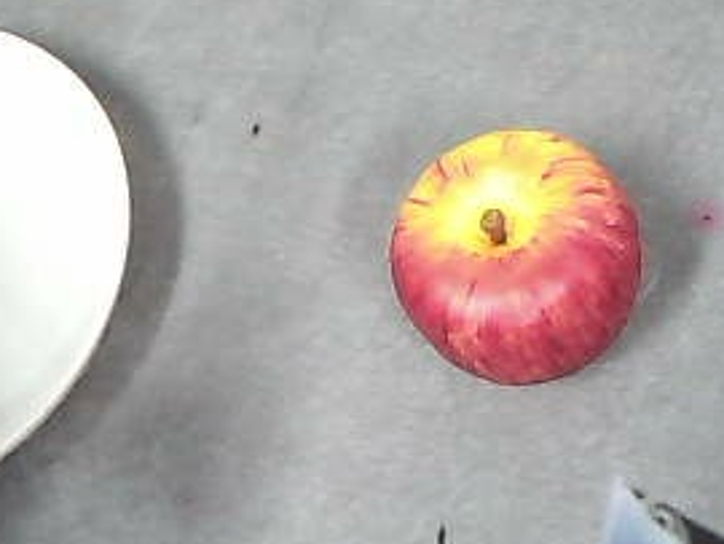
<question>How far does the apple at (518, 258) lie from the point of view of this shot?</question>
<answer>Approx. 13 in</answer>
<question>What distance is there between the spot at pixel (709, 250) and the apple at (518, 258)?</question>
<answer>Approx. 3 in</answer>
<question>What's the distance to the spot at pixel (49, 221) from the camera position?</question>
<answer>Approx. 17 in</answer>
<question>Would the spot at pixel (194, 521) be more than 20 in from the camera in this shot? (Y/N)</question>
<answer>N</answer>
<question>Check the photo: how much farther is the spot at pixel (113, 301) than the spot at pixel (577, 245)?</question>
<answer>Approx. 3 in</answer>
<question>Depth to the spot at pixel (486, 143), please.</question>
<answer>Approx. 14 in</answer>
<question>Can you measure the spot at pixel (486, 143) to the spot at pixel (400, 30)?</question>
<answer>Approx. 4 in</answer>
